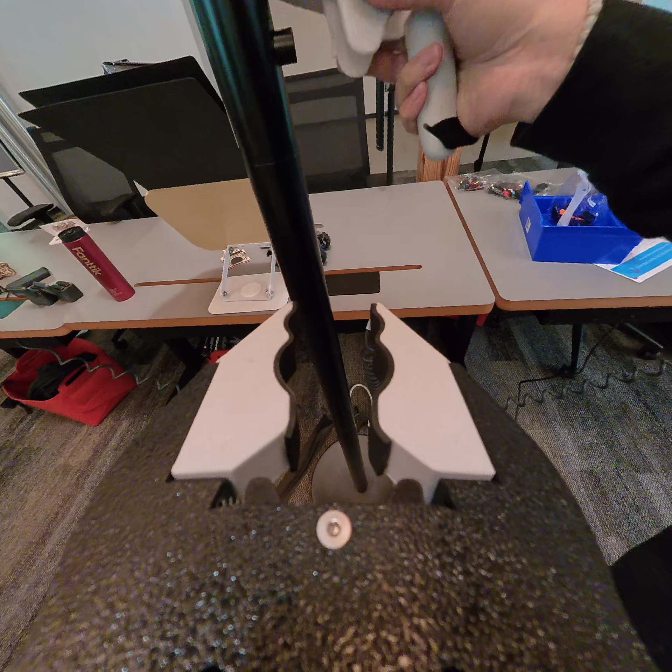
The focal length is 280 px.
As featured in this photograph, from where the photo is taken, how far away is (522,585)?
0.044 metres

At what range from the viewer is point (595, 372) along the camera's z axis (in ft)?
4.240

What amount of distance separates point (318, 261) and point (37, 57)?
4569 millimetres

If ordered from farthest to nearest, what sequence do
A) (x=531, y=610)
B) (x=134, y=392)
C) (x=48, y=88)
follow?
(x=134, y=392)
(x=48, y=88)
(x=531, y=610)

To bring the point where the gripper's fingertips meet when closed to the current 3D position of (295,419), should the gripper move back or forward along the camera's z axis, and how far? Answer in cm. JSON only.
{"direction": "back", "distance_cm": 7.7}

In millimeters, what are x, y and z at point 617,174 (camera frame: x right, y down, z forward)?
(201, -115, 201)

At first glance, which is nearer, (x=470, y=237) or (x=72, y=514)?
(x=470, y=237)

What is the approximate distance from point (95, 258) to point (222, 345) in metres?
0.579

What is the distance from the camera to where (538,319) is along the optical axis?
760 mm

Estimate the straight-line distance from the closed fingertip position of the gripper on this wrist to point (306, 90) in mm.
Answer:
1593

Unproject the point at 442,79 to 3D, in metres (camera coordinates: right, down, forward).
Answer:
(0.074, -0.178, 0.196)

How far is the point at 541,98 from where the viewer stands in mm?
188

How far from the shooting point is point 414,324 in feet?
4.244

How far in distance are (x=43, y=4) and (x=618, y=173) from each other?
4.539 m

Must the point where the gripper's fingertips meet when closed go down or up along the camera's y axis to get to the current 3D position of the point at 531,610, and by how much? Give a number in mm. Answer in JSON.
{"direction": "down", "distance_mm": 55}

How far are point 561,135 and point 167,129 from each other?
527 millimetres

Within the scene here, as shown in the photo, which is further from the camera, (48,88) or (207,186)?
(207,186)

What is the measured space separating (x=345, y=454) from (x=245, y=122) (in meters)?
0.726

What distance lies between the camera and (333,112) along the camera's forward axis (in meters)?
1.327

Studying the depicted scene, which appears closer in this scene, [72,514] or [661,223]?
[661,223]

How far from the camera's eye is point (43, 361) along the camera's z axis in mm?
1482

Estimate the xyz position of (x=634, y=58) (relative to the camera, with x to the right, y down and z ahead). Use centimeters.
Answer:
(16.8, -15.6, 15.8)

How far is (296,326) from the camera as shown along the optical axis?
0.421 ft

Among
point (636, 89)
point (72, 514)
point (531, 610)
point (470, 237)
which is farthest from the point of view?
point (72, 514)

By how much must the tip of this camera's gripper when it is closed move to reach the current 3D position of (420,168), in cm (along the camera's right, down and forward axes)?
(43.3, -84.9, 129.9)

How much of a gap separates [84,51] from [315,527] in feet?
14.723

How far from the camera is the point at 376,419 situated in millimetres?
77
